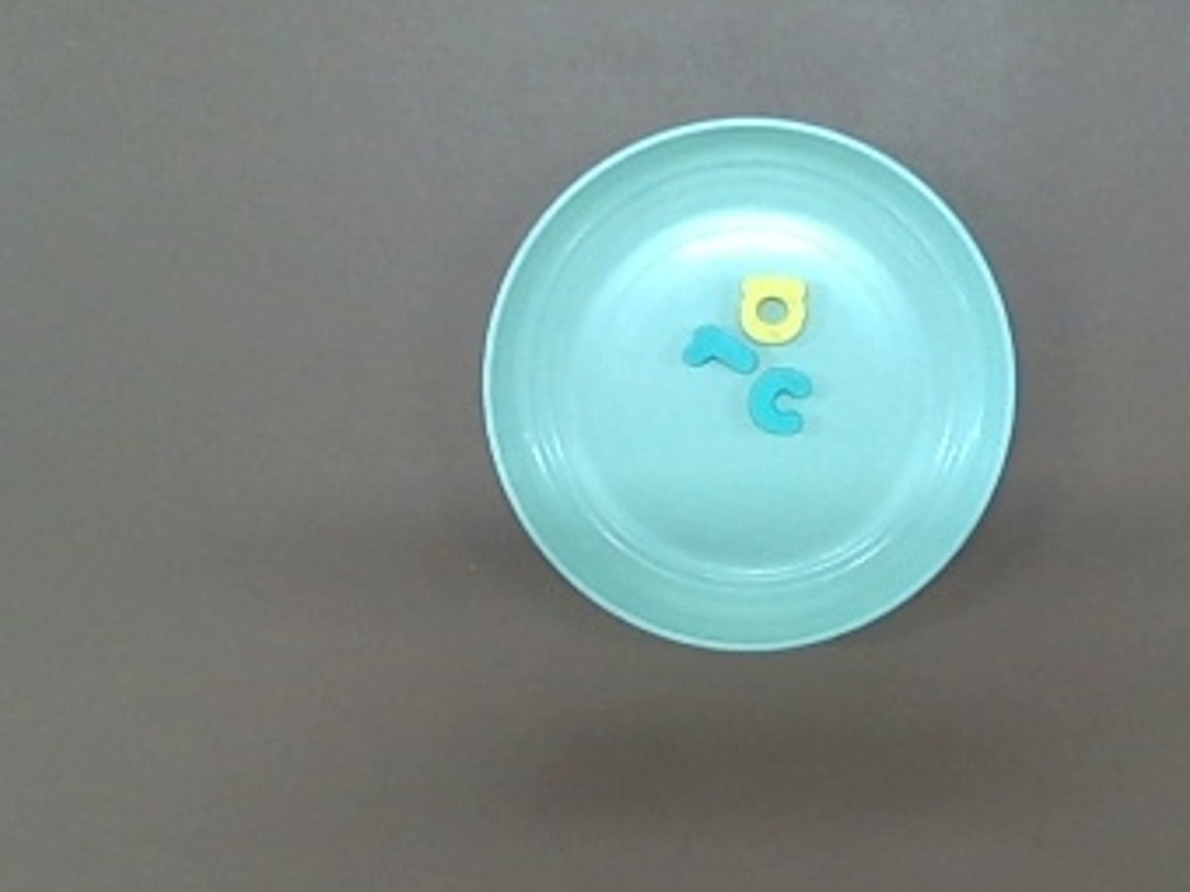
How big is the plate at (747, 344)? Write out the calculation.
Real size ≈ 19.6 cm
Opposite edges: (484, 384), (1013, 384)
Size in pixels = 1013 − 484 = 529 px
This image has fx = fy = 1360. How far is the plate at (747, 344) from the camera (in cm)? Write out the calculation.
Distance = focal length × real size ÷ size in pixels = 1360 × 19.6 ÷ 529 = 50.4 cm
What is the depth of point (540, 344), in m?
0.51
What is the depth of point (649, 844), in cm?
57.8
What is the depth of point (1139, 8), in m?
0.49
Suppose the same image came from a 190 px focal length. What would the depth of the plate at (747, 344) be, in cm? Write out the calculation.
Distance = focal length × real size ÷ size in pixels = 190 × 19.6 ÷ 529 = 7.0 cm
